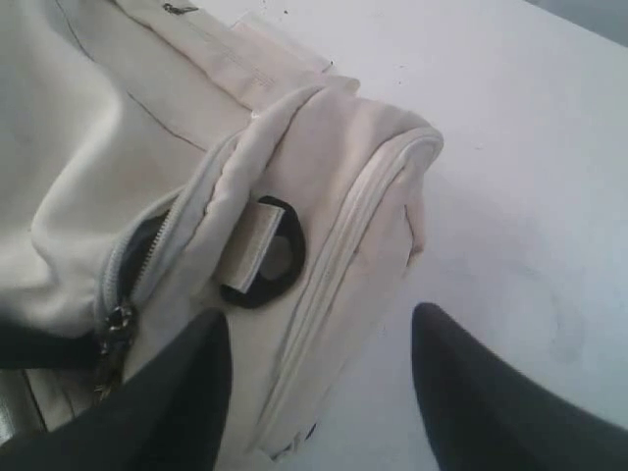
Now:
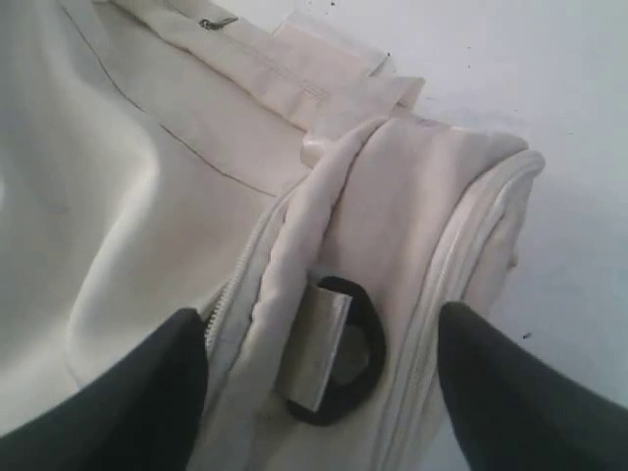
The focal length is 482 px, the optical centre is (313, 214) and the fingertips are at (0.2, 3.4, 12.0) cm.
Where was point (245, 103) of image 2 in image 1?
[200, 80]
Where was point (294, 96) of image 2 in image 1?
[245, 80]
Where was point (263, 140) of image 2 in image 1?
[211, 115]
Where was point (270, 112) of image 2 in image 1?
[222, 90]
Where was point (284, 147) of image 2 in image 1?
[231, 121]
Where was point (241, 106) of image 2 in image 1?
[196, 82]
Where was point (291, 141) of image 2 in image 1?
[239, 118]
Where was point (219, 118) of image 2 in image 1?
[171, 89]
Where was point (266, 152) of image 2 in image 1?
[213, 125]
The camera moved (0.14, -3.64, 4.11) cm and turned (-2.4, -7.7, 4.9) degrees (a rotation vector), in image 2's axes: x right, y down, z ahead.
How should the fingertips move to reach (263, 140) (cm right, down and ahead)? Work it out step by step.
In image 1: (211, 115)
Lens distortion: small
Without the rotation = (211, 115) rotated by (2.4, 7.7, -4.9) degrees = (268, 102)
Parallax in y = 102 - 140 = -38 px
Pixels from centre = 102 - 214 = -112 px
Depth = (focal length * move down - pixels from centre * move ahead) / parallax = (482 * (-3.64) - (-112) * 4.11) / (-38) = (-1754.48 - (-460.32)) / (-38) = -1294.16 / (-38) = 34.1 cm
Right of the camera = (x - centre x) * depth / focal length = (263 - 313) * 34.1 / 482 = -3.5 cm
Down from the camera = (y - centre y) * depth / focal length = (140 - 214) * 34.1 / 482 = -5.2 cm
From the fingertips = (right, down, depth) - fingertips = (-3.5, -5.2, 34.1) - (0.2, 3.4, 12.0) = (-3.7, -8.6, 22.1) cm
Between the fingers? no
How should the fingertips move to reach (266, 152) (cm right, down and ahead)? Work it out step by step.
In image 1: (213, 125)
Lens distortion: small
Without the rotation = (213, 125) rotated by (2.4, 7.7, -4.9) degrees = (271, 112)
Parallax in y = 112 - 152 = -40 px
Pixels from centre = 112 - 214 = -102 px
Depth = (focal length * move down - pixels from centre * move ahead) / parallax = (482 * (-3.64) - (-102) * 4.11) / (-40) = (-1754.48 - (-419.22)) / (-40) = -1335.26 / (-40) = 33.4 cm
Right of the camera = (x - centre x) * depth / focal length = (266 - 313) * 33.4 / 482 = -3.3 cm
Down from the camera = (y - centre y) * depth / focal length = (152 - 214) * 33.4 / 482 = -4.3 cm
From the fingertips = (right, down, depth) - fingertips = (-3.3, -4.3, 33.4) - (0.2, 3.4, 12.0) = (-3.5, -7.7, 21.4) cm
Between the fingers? no
